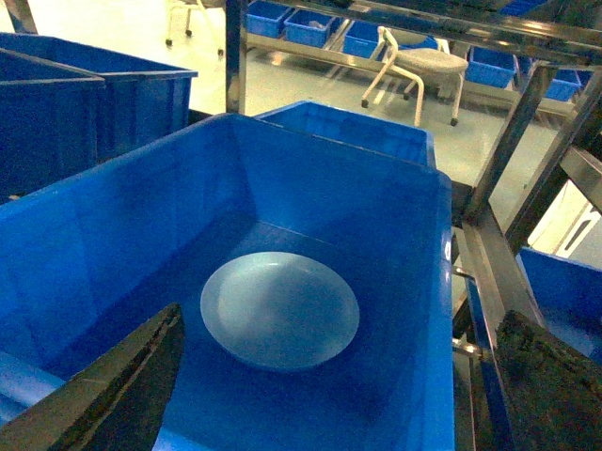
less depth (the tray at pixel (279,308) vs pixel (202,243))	The tray at pixel (279,308)
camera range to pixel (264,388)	37.2 centimeters
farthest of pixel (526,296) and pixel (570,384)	Pixel (526,296)
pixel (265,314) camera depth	45.2 centimeters
